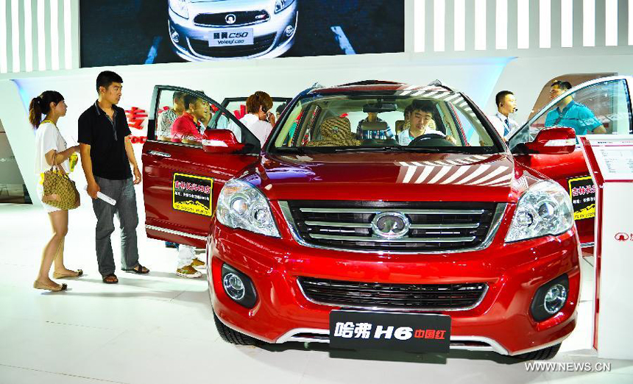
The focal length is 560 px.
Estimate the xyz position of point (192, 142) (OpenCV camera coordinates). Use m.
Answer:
(-0.83, -0.33, 3.76)

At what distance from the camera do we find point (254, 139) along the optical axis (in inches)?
131

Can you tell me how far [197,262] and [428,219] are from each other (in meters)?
2.86

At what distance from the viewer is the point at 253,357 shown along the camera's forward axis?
8.54 ft

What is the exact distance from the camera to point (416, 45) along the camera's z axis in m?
7.05

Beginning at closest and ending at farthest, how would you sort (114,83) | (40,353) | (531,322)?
(531,322) → (40,353) → (114,83)

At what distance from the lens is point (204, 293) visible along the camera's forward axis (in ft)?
12.3

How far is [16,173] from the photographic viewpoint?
9.68 meters

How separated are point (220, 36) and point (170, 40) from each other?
2.73 ft

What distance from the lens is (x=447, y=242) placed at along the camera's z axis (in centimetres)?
202

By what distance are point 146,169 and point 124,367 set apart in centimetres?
154

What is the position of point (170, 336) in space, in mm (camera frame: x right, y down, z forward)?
(-759, 752, 2916)

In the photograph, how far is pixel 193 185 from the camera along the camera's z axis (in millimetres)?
3467

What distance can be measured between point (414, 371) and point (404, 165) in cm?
90

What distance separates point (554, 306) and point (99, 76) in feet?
10.4

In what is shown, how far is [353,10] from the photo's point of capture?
286 inches

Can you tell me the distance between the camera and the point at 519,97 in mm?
6785

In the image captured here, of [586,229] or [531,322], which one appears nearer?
[531,322]

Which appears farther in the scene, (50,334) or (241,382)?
(50,334)

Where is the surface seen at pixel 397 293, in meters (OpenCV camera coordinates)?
(0.29, 0.36, 1.99)

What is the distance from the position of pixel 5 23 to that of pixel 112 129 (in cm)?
669

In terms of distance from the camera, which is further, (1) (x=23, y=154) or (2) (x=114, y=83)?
(1) (x=23, y=154)

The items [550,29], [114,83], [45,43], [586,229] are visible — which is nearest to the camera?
[586,229]
